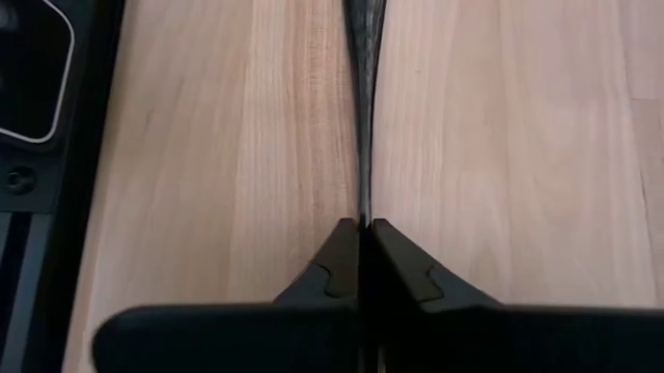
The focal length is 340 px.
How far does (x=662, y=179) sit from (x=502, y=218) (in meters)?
0.056

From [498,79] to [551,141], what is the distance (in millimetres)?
28

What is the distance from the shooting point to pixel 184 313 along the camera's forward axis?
35 millimetres

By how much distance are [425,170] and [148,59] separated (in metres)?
0.103

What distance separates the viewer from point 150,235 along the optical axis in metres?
0.107

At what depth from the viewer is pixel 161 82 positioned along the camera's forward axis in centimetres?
11.6

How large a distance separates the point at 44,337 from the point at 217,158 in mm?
74

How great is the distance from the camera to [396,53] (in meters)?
0.118

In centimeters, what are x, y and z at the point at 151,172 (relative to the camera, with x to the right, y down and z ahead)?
(-5.9, -0.4, 11.0)

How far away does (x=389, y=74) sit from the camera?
0.382 ft

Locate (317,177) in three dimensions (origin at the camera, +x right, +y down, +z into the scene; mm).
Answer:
(-4, -2, 110)

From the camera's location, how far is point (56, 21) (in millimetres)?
105

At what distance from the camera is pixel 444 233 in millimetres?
108

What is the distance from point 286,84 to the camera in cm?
11.5

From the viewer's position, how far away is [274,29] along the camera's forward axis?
11.9cm

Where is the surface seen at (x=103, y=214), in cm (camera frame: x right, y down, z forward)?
(-7.4, 1.0, 10.8)

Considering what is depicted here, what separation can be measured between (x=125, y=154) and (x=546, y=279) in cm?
14.3

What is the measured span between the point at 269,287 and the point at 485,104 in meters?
0.094
